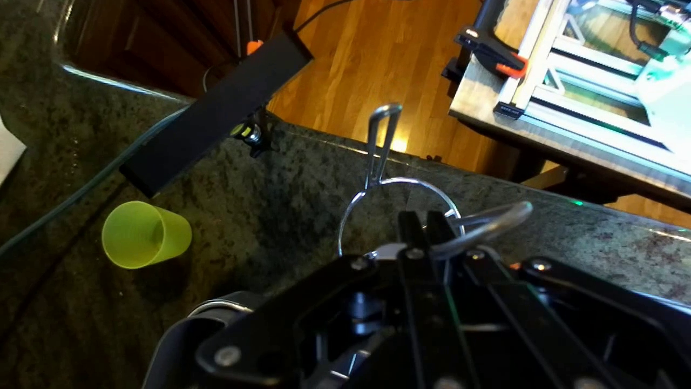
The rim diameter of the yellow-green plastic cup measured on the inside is 7.1 cm.
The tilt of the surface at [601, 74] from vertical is 83°.
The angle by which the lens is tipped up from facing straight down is 10°.
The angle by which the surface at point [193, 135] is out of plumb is 69°.
